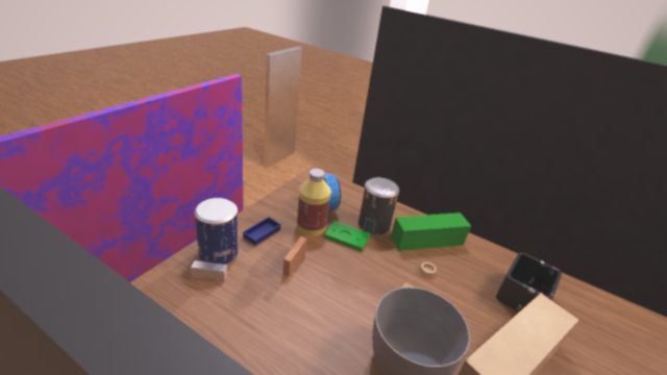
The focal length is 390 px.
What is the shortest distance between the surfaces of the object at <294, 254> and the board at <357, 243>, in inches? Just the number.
2.5
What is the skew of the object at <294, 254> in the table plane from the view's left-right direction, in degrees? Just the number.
68
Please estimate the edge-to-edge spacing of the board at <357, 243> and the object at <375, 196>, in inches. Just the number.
0.3
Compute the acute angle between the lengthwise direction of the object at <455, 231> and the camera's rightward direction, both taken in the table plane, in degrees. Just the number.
14
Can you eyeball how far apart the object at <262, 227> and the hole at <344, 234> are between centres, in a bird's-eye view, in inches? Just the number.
6.9
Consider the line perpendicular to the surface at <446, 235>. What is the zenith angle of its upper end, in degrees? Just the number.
90
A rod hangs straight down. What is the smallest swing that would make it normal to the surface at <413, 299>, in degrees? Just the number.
86
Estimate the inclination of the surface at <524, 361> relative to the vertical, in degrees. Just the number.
90
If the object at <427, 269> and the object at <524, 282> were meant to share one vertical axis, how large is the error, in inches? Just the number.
7.4
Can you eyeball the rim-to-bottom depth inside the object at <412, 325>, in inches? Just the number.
3.6
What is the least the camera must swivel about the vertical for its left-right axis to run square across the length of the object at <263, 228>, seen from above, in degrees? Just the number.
33
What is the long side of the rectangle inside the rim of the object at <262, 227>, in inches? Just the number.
2.8
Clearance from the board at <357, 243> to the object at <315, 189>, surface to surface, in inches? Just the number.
0.3
